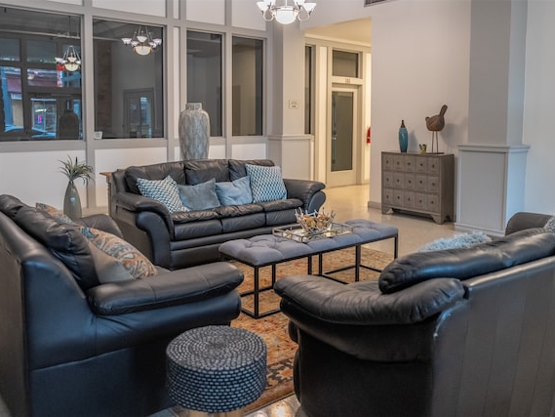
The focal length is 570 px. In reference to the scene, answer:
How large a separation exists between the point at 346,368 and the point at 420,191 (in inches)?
227

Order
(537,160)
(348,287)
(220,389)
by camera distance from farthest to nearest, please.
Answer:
(537,160) > (348,287) > (220,389)

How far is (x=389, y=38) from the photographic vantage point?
8.14 meters

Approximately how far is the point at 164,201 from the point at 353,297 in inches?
132

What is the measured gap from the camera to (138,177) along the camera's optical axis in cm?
531

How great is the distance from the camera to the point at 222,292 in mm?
2664

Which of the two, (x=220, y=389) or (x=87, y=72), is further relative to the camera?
(x=87, y=72)

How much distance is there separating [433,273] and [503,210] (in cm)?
502

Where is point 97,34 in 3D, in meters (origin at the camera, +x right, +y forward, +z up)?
(-2.35, 7.47, 2.26)

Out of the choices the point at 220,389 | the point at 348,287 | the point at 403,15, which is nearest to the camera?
the point at 220,389

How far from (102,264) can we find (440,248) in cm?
149

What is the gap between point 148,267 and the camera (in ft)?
9.09

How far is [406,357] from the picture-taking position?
188 cm

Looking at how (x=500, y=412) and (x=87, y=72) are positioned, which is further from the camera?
(x=87, y=72)

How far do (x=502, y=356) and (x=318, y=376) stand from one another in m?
0.73

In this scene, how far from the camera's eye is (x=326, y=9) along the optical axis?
866cm

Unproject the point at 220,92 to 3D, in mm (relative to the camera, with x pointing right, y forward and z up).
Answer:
(-873, 8840, 1792)

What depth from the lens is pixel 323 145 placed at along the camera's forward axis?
1067cm

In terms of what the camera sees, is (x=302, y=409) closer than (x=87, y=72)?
Yes

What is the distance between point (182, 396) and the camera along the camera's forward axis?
2085 mm

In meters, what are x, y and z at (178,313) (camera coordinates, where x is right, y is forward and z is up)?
(-0.44, 2.53, -0.46)

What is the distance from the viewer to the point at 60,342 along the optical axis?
2.24m

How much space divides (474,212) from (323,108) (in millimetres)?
4445
